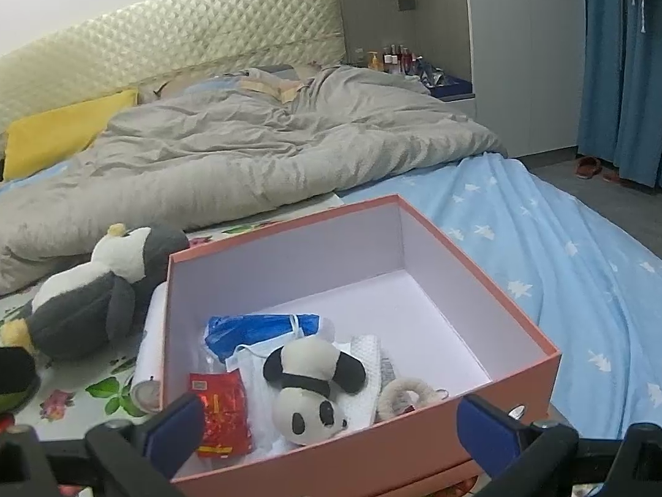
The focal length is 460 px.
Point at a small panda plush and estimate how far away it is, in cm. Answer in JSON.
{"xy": [305, 367], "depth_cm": 41.1}
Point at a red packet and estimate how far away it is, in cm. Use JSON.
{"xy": [223, 392], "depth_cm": 43.8}
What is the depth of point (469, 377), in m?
0.46
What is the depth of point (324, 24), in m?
1.82
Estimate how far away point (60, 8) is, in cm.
148.0
